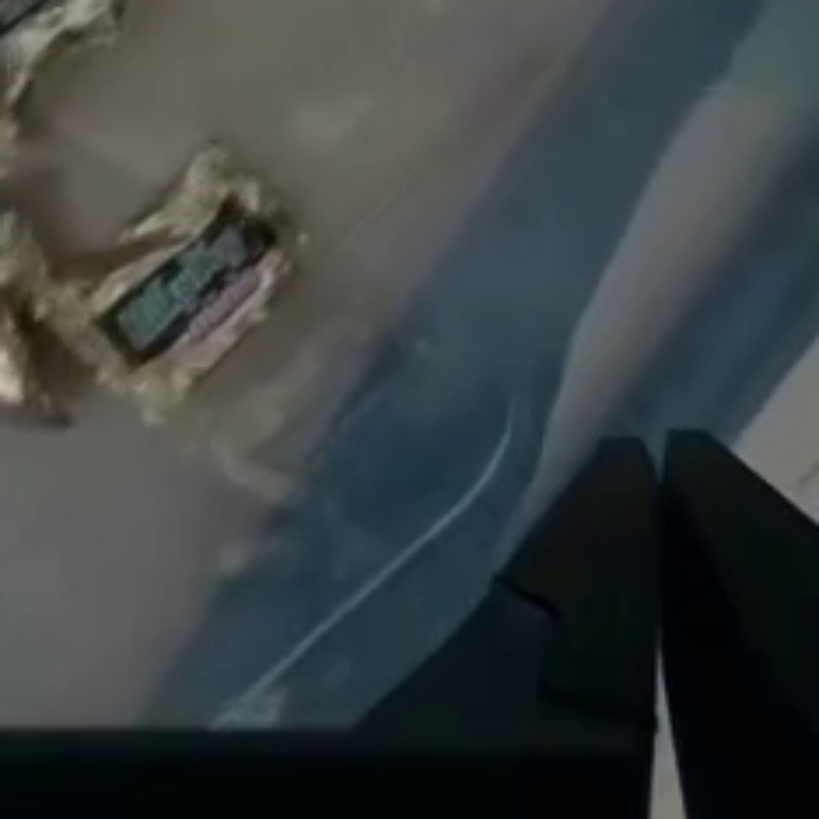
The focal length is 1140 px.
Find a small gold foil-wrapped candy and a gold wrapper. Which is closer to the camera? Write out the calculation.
Small gold foil-wrapped candy: pixel (159, 302), depth ≈ 24.0 cm
Gold wrapper: pixel (29, 5), depth ≈ 21.6 cm
Comparison: 21.6 < 24.0
Closer: gold wrapper
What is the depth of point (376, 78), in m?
0.233
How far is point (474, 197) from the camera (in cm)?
24.5
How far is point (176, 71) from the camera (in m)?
0.226
